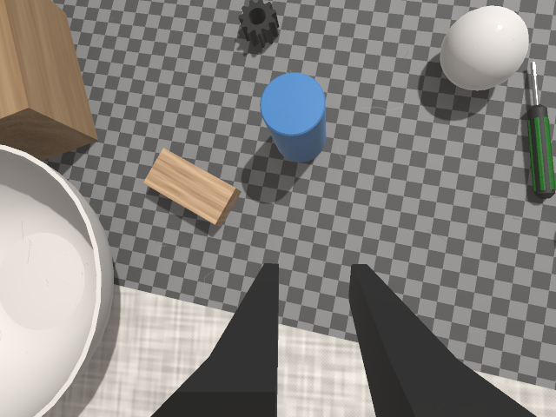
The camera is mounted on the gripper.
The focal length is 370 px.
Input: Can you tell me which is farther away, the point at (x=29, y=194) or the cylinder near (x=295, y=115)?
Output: The point at (x=29, y=194)
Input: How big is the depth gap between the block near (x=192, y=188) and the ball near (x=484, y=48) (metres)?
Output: 0.047 metres
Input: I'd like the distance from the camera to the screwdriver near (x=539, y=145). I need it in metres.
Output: 0.247 metres
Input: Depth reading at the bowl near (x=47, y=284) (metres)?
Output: 0.293 metres
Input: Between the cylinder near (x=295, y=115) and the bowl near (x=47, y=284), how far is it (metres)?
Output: 0.237 metres
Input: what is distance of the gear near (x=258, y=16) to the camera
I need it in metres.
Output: 0.288 metres
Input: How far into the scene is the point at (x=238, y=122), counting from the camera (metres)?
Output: 0.290 metres
